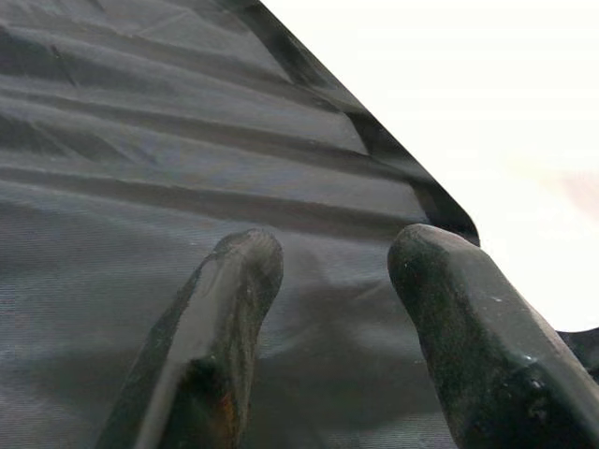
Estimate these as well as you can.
- In this picture, how far from the camera is the spot at pixel (136, 177)?
- 181 mm.
- how far away is the spot at pixel (63, 178) from the camera in this shot
- It's roughly 173 mm from the lens.
- How far does the camera sit from the spot at pixel (121, 27)?
- Its depth is about 250 mm.
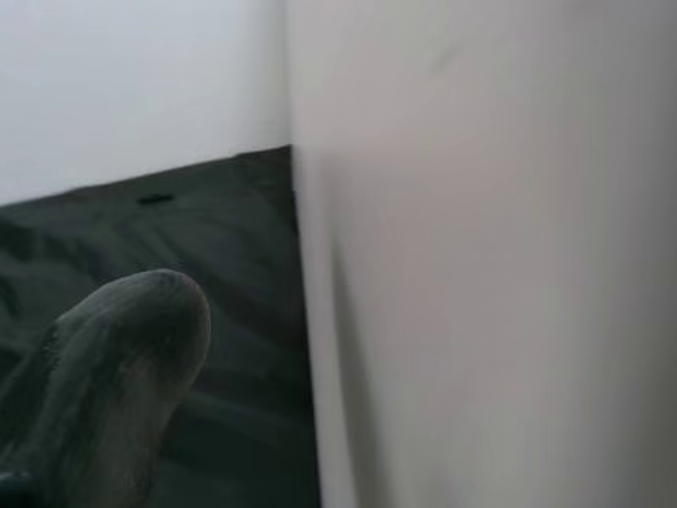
- In this picture, how far from the camera is the spot at pixel (253, 153)?
- 609 mm.
- how far away is the spot at pixel (643, 116) from the camera in this shot
- It's roughly 62 mm from the lens.
- How far does the camera sit from the spot at pixel (625, 152)?
- Its depth is about 64 mm.
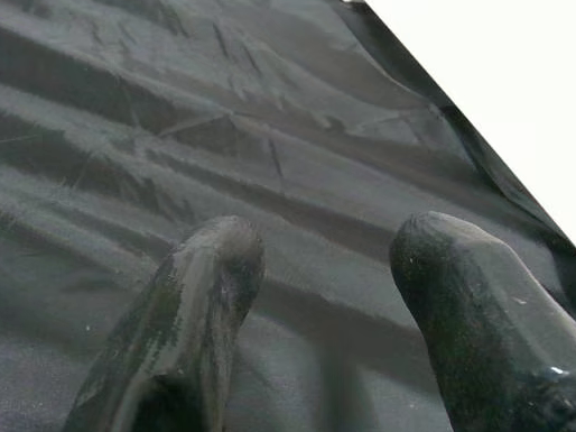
- In this picture, how far from the camera is the spot at pixel (364, 53)?
- 358 mm.
- how far away is the spot at pixel (350, 183) from the camera in this shot
- It's roughly 241 mm from the lens.
- How far does the camera sit from the spot at pixel (46, 350)?
- Its depth is about 156 mm.
